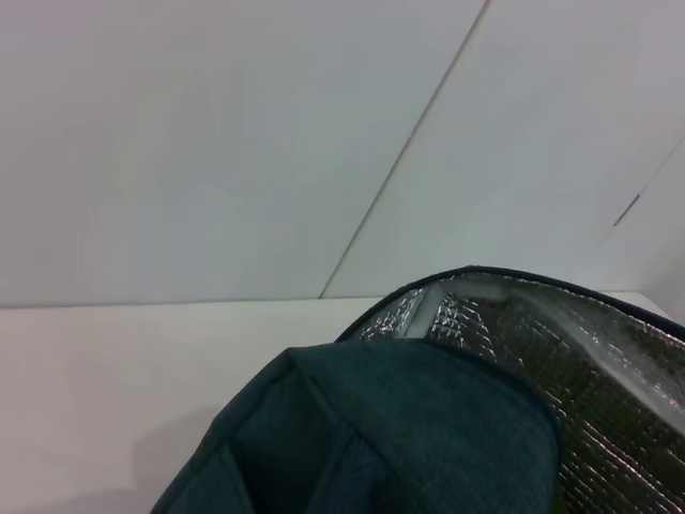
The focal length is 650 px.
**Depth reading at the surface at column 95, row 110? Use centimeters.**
34.5 cm.

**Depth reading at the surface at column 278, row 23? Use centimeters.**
36.5 cm.

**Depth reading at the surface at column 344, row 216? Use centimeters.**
50.6 cm.

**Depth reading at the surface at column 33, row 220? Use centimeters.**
37.2 cm.

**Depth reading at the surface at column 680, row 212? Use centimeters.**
84.4 cm.

